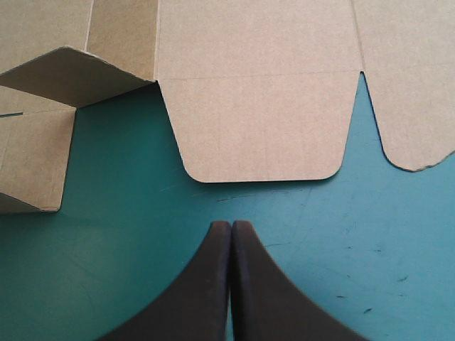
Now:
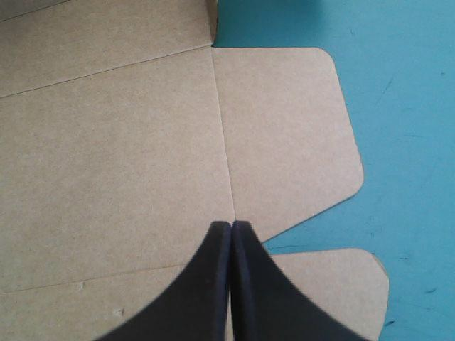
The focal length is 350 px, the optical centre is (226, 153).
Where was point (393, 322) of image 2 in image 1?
[370, 309]
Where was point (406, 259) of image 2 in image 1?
[379, 251]
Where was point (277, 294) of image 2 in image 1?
on the gripper
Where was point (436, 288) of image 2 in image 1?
[407, 276]
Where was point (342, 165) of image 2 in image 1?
[319, 168]
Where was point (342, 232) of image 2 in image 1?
[321, 229]
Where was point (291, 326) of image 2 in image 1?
on the gripper
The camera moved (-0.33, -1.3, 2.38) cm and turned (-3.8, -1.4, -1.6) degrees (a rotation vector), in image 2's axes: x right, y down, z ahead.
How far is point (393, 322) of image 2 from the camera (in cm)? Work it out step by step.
Same point in image 1: (370, 309)
Lens distortion: small
With the camera's turn undone = (370, 309) rotated by (3.8, 1.4, 1.6) degrees = (372, 287)
Disparity in y = 287 − 322 = -35 px
Pixels from centre = 287 − 153 = 134 px
Depth = (focal length × move down − pixels from centre × move ahead) / disparity = (350 × (-1.3) − 134 × 2.38) / (-35) = (-455 − 318.92) / (-35) = -773.92 / (-35) = 22.1 cm
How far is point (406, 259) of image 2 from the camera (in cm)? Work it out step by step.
Same point in image 1: (379, 251)
Lens distortion: small
With the camera's turn undone = (379, 251) rotated by (3.8, 1.4, 1.6) degrees = (384, 232)
Disparity in y = 232 − 259 = -27 px
Pixels from centre = 232 − 153 = 79 px
Depth = (focal length × move down − pixels from centre × move ahead) / disparity = (350 × (-1.3) − 79 × 2.38) / (-27) = (-455 − 188.02) / (-27) = -643.02 / (-27) = 23.8 cm
